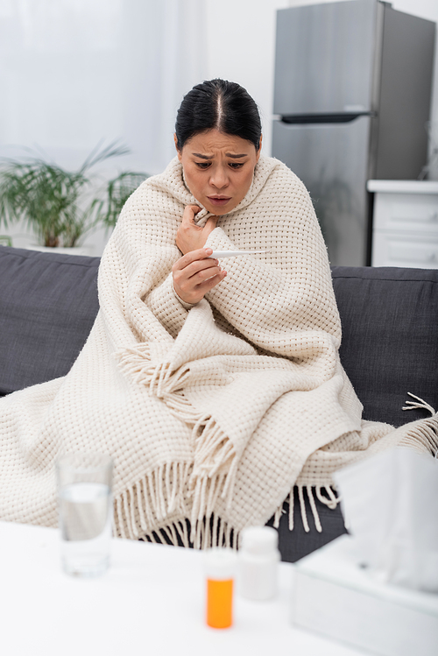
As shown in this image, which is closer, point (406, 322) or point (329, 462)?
point (329, 462)

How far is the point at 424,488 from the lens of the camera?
736 mm

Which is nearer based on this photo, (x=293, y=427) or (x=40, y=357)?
(x=293, y=427)

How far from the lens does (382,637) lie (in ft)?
2.20

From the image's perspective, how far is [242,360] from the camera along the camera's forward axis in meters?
1.39

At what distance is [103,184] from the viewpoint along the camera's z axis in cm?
360

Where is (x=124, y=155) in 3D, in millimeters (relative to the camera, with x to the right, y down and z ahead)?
(-464, -851, 3432)

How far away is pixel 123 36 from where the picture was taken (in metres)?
3.34

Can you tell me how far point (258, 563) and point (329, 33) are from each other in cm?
289

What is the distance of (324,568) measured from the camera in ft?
2.35

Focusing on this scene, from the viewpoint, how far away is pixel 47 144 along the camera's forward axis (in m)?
3.34

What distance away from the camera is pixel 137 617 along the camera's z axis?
2.37 ft

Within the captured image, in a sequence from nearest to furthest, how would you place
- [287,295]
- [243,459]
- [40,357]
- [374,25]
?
1. [243,459]
2. [287,295]
3. [40,357]
4. [374,25]

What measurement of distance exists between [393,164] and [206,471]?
2540mm

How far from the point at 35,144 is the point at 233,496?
262 cm

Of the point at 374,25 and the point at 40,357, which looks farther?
the point at 374,25

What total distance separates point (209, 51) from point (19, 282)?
250cm

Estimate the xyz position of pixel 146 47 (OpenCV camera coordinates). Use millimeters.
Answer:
(-353, -1368, 3396)

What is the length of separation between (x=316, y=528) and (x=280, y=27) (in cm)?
276

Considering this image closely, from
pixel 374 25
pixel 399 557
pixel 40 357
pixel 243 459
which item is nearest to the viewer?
pixel 399 557

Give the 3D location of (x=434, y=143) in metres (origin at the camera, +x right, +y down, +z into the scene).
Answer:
(1.08, -0.92, 3.48)

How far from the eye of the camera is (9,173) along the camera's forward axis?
3.07 meters

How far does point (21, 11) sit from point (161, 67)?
2.26 ft
